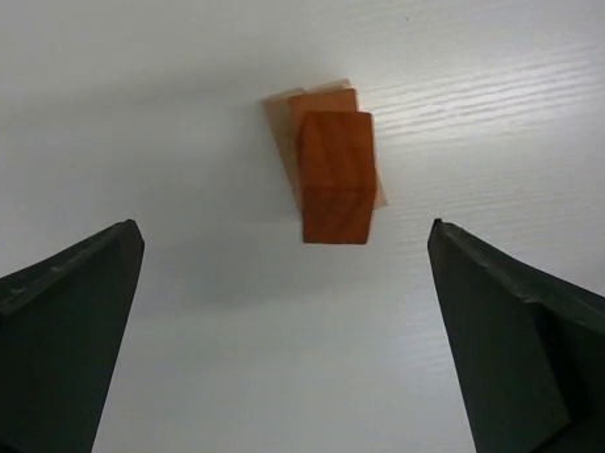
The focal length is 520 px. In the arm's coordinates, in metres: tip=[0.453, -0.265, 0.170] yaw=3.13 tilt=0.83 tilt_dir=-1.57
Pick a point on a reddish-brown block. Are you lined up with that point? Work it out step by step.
Reddish-brown block: at (337, 168)
Where the gripper would land if lowered straight down: (296, 190)
Gap right in the picture ≈ 0.020 m
Gap up in the picture ≈ 0.015 m
Picture right, in the arm's axes = (cos(yaw), sin(yaw)) = (cos(3.13), sin(3.13)) = (-1.000, 0.012)
Picture up, in the arm's axes = (-sin(yaw), cos(yaw)) = (-0.012, -1.000)
Move = gap right × picture right + gap up × picture up = 0.020 × (-1.000, 0.012) + 0.015 × (-0.012, -1.000) = (-0.020, -0.015) m
Goal = tip + move = (0.453, -0.265) + (-0.020, -0.015) = (0.433, -0.280) m
Distance to move = √((-0.020)² + (-0.015)²) = 0.025 m
Lined up (within 0.02 m)? 0.025 ≥ 0.02, so no
